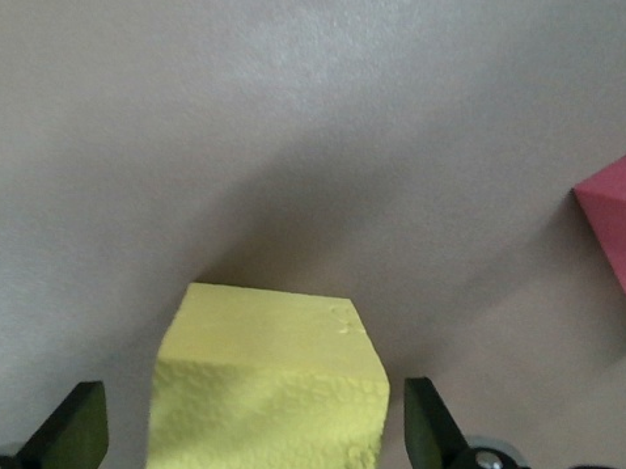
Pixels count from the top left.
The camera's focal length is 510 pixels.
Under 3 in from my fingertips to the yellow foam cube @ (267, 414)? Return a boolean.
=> true
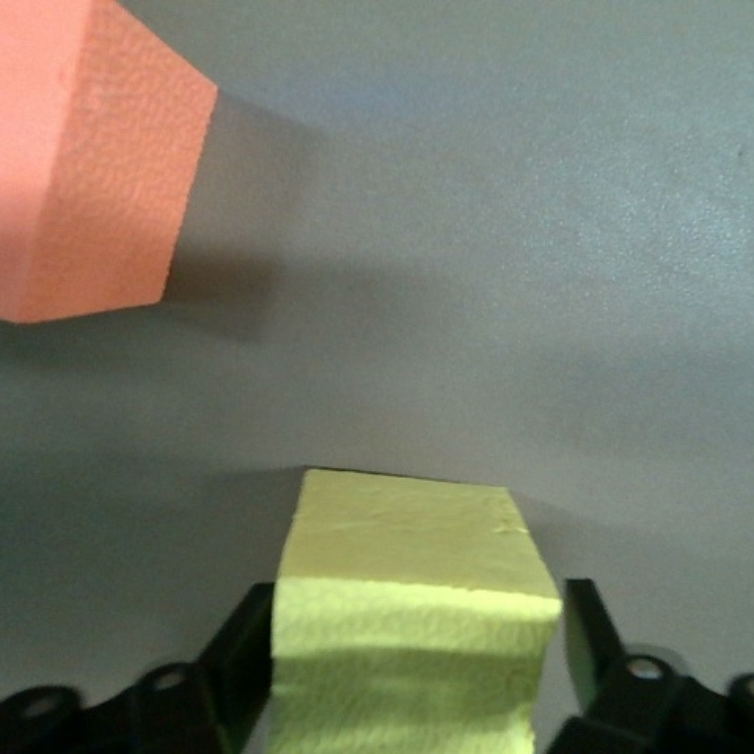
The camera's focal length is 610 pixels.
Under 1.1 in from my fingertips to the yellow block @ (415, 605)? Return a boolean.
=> false
